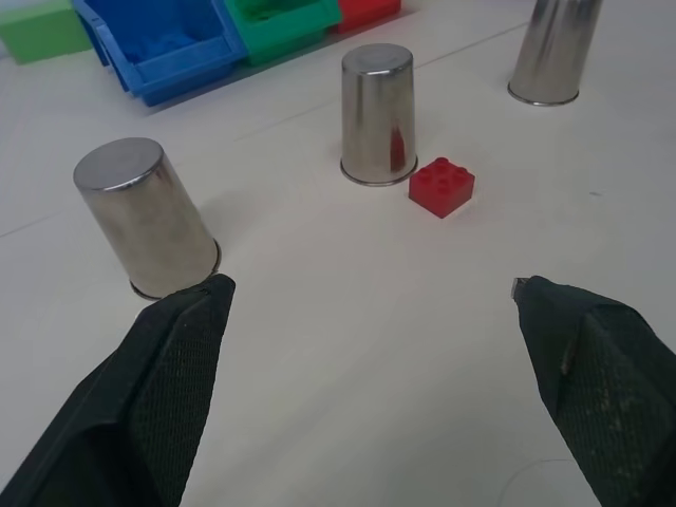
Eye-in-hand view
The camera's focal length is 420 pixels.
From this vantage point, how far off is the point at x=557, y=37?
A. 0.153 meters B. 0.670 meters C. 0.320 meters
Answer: C.
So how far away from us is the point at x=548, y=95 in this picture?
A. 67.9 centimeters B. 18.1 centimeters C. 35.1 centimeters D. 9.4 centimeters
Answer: C.
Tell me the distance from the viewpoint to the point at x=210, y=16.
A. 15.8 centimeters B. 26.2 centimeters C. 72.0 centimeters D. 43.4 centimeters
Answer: D.
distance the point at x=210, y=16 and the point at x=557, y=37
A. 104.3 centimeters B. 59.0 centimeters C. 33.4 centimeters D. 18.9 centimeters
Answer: C.
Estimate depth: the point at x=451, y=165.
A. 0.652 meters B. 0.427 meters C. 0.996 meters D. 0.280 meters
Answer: D.
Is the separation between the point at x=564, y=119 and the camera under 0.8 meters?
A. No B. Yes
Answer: B.
